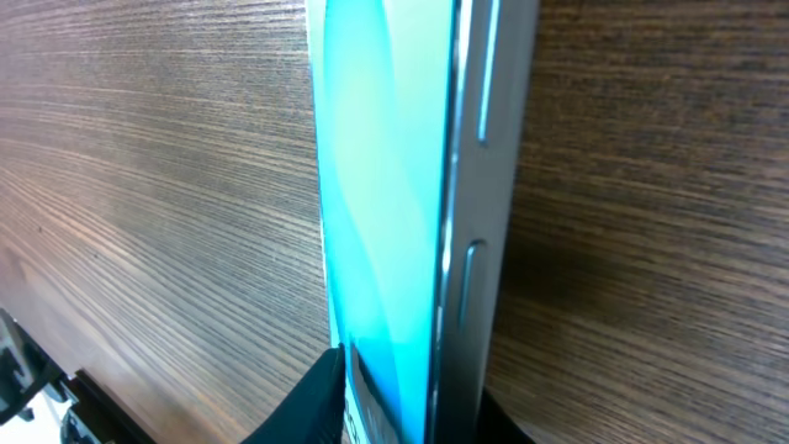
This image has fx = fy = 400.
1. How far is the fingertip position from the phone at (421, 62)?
6.8cm.
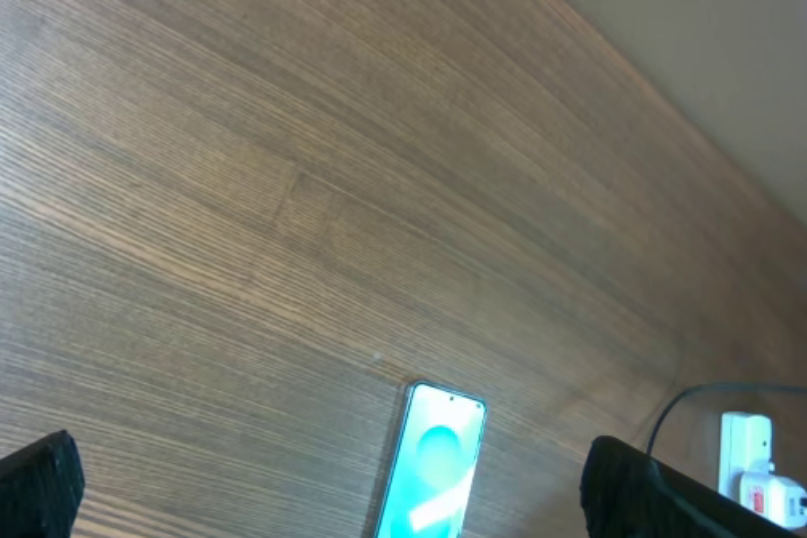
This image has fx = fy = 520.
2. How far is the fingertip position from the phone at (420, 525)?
30.4cm.
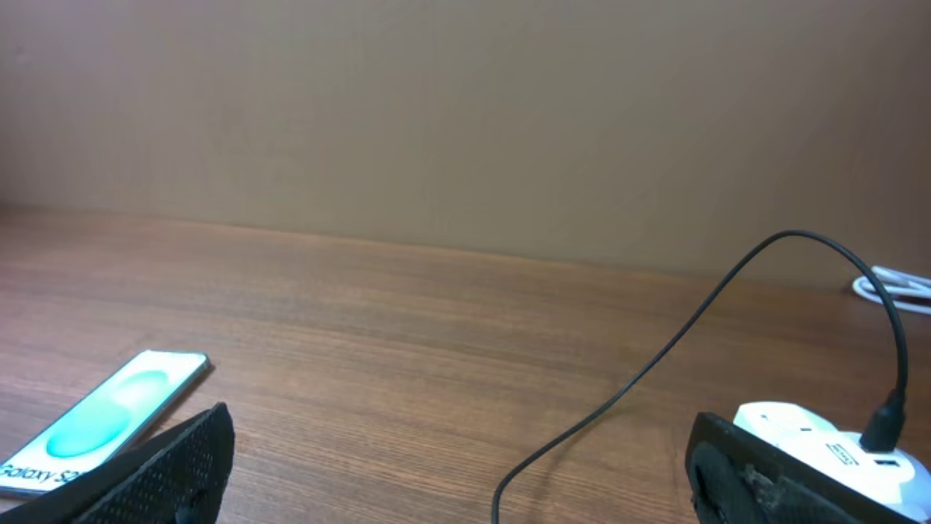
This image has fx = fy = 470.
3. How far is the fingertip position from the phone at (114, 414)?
37.1cm.
